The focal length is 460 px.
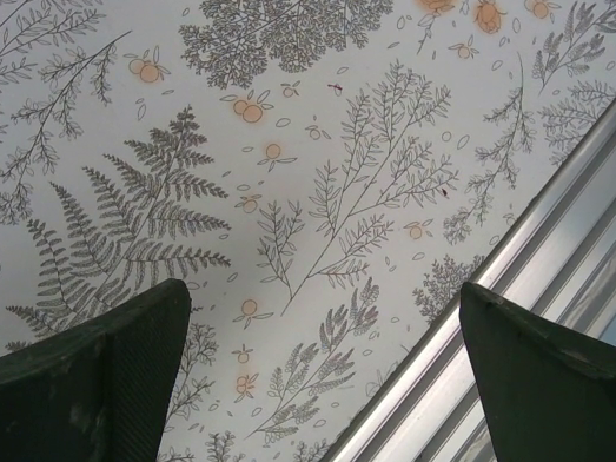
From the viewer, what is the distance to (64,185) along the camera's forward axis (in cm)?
24.5

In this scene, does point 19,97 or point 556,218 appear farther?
point 556,218

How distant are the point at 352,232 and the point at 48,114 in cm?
17.7

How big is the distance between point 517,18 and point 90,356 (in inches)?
12.42

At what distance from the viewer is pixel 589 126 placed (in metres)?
0.298

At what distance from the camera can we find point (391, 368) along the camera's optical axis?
0.269 metres

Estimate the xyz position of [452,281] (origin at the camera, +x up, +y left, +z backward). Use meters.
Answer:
(-0.030, -0.088, -0.278)

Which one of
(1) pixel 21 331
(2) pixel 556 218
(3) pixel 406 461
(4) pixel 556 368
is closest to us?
(4) pixel 556 368

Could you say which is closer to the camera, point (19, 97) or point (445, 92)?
point (19, 97)

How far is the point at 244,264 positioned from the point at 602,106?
0.256m

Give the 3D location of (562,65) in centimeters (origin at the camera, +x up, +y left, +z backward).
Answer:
(10.9, -16.7, -29.7)

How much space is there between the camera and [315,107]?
26.9cm

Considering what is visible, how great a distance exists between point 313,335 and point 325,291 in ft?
0.084

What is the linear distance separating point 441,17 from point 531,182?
0.118 meters

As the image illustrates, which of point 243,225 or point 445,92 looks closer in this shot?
point 243,225

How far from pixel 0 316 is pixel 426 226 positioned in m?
0.237

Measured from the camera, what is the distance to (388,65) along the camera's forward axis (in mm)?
277

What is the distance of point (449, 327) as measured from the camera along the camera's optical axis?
276mm

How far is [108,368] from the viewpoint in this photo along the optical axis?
0.094m

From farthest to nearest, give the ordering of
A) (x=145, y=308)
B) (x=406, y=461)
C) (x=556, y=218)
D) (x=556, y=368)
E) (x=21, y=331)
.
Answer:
(x=556, y=218)
(x=406, y=461)
(x=21, y=331)
(x=145, y=308)
(x=556, y=368)

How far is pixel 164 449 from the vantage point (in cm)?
24.7

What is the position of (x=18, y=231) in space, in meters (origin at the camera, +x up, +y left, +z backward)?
(0.000, 0.150, -0.241)

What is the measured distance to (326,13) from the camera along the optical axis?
27.3cm
